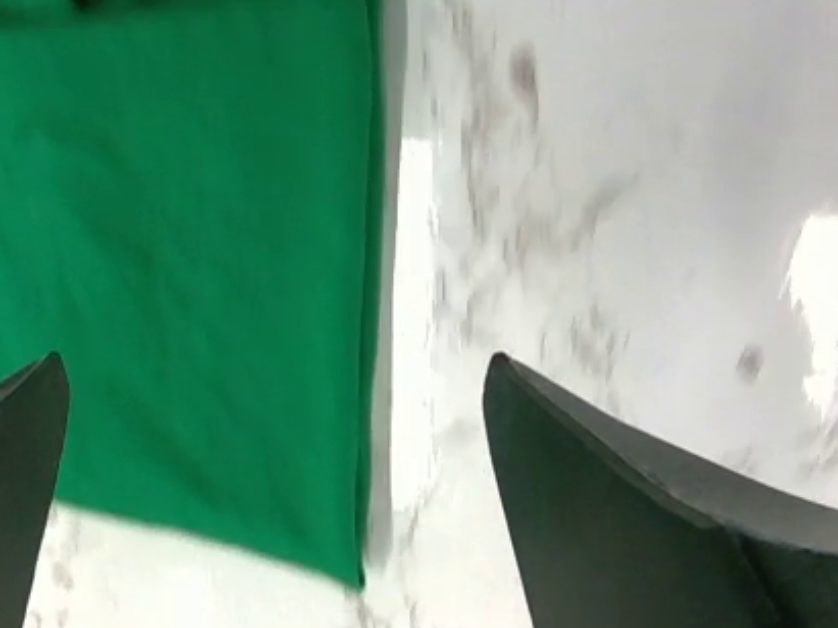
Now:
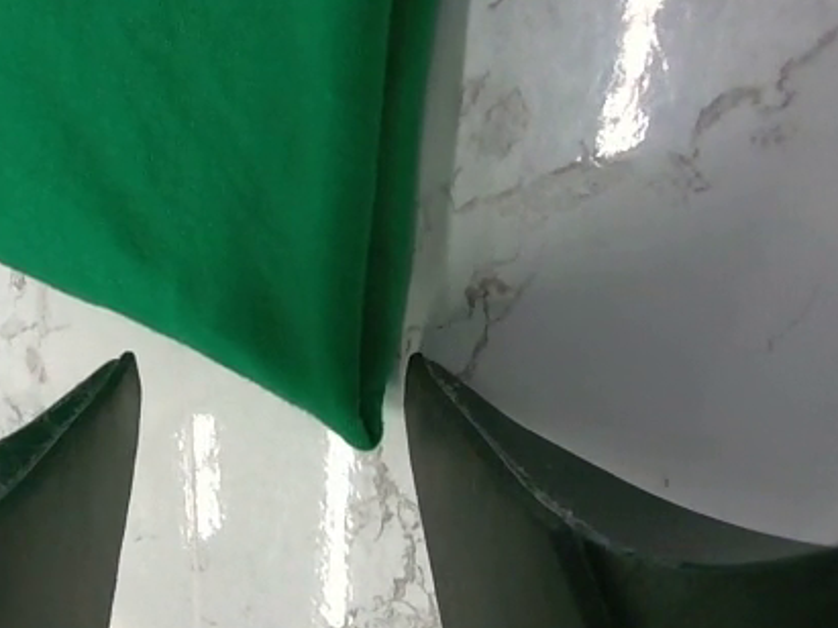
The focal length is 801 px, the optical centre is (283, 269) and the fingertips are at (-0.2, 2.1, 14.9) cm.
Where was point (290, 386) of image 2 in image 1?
[304, 552]
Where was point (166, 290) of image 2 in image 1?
[220, 517]
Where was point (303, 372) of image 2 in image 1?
[314, 541]
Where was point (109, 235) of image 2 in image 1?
[181, 489]
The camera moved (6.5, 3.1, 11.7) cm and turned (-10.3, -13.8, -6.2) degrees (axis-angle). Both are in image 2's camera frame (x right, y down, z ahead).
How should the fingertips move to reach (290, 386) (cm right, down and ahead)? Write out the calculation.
Same point in image 1: (304, 552)
Lens distortion: small
Without the rotation = (304, 552) rotated by (10.3, 13.8, 6.2) degrees = (474, 415)
Shift in x = 474 − 290 = 184 px
Pixels from centre = 474 − 283 = 191 px
Depth = (focal length × move right − pixels from centre × move ahead) / shift = (801 × 6.5 − 191 × 11.7) / 184 = (5206.5 − 2234.7) / 184 = 2971.8 / 184 = 16.2 cm
Right of the camera = (x − centre x) × depth / focal length = (290 − 283) × 16.2 / 801 = 0.1 cm
Down from the camera = (y − centre y) × depth / focal length = (386 − 269) × 16.2 / 801 = 2.4 cm
Offset = (right, down, depth) − fingertips = (0.1, 2.4, 16.2) − (-0.2, 2.1, 14.9) = (0.3, 0.3, 1.3) cm
Is that point where the fingertips would close? maybe
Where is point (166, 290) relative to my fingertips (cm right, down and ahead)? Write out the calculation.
Same point in image 1: (220, 517)
Lens distortion: small
Without the rotation = (220, 517) rotated by (10.3, 13.8, 6.2) degrees = (395, 369)
Shift in x = 395 − 166 = 229 px
Pixels from centre = 395 − 283 = 112 px
Depth = (focal length × move right − pixels from centre × move ahead) / shift = (801 × 6.5 − 112 × 11.7) / 229 = (5206.5 − 1310.4) / 229 = 3896.1 / 229 = 17.0 cm
Right of the camera = (x − centre x) × depth / focal length = (166 − 283) × 17.0 / 801 = -2.5 cm
Down from the camera = (y − centre y) × depth / focal length = (290 − 269) × 17.0 / 801 = 0.4 cm
Offset = (right, down, depth) − fingertips = (-2.5, 0.4, 17.0) − (-0.2, 2.1, 14.9) = (-2.3, -1.7, 2.1) cm
Is that point where the fingertips would close? no
